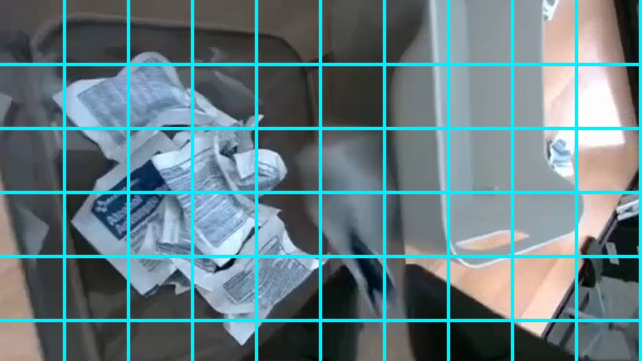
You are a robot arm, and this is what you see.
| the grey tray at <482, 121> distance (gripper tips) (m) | 0.218 |
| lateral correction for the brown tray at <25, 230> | left |
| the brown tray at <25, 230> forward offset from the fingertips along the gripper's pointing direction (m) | 0.036 |
